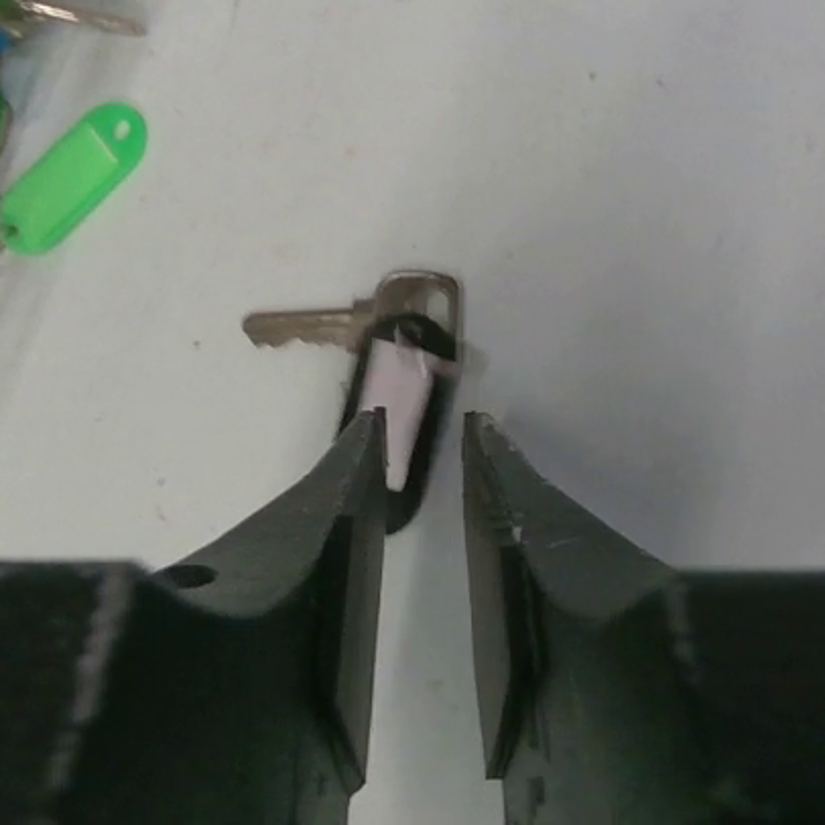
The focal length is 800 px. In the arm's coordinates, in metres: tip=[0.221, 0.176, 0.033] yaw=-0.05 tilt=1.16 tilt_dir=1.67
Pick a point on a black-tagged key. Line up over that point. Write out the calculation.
Black-tagged key: at (405, 376)
Spot straight below the gripper: (454, 444)
Offset right in the picture ~ -0.011 m
Offset up in the picture ~ 0.014 m
Picture right, in the arm's axes = (cos(yaw), sin(yaw)) = (cos(-0.05), sin(-0.05)) = (0.999, -0.050)
Picture up, in the arm's axes = (-sin(yaw), cos(yaw)) = (0.050, 0.999)
Move = offset right * picture right + offset up * picture up = -0.011 * (0.999, -0.050) + 0.014 * (0.050, 0.999) = (-0.010, 0.015) m
New position = tip + move = (0.221, 0.176) + (-0.010, 0.015) = (0.211, 0.191) m
Length of the move = sqrt((-0.010)**2 + 0.015**2) = 0.018 m
Lined up before moving (within 0.02 m)? 0.018 < 0.02, so yes
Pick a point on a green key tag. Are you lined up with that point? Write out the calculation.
Green key tag: at (88, 163)
Spot straight below the gripper: (454, 444)
Offset right in the picture ~ -0.096 m
Offset up in the picture ~ 0.076 m
Picture right, in the arm's axes = (cos(yaw), sin(yaw)) = (cos(-0.05), sin(-0.05)) = (0.999, -0.050)
Picture up, in the arm's axes = (-sin(yaw), cos(yaw)) = (0.050, 0.999)
Move = offset right * picture right + offset up * picture up = -0.096 * (0.999, -0.050) + 0.076 * (0.050, 0.999) = (-0.092, 0.081) m
New position = tip + move = (0.221, 0.176) + (-0.092, 0.081) = (0.129, 0.257) m
Length of the move = sqrt((-0.092)**2 + 0.081**2) = 0.123 m
Lined up (within 0.02 m)? 0.123 >= 0.02, so no
